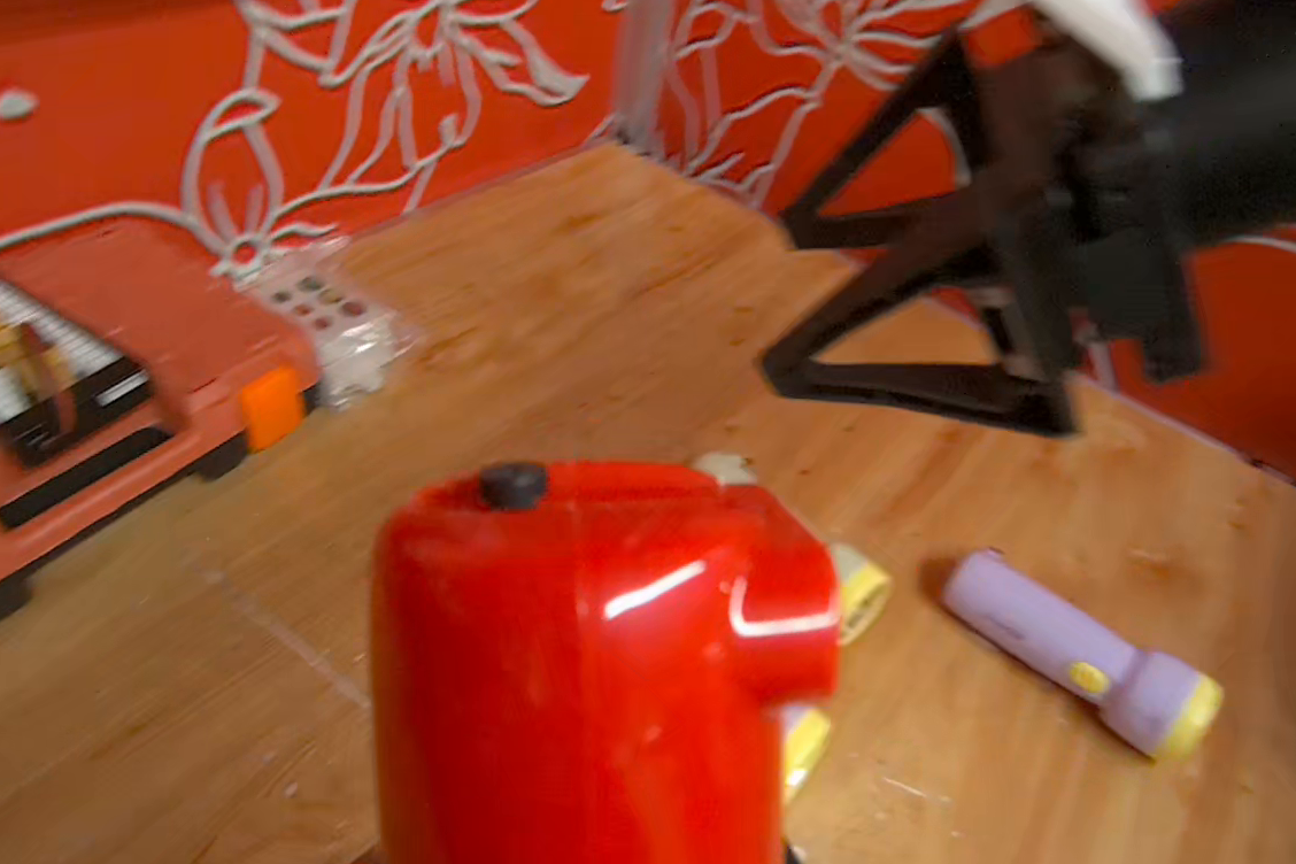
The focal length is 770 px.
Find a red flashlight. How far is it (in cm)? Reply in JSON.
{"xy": [579, 786], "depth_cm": 5.8}
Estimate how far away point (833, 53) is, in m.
0.729
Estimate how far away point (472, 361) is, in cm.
54.2
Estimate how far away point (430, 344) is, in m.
0.550
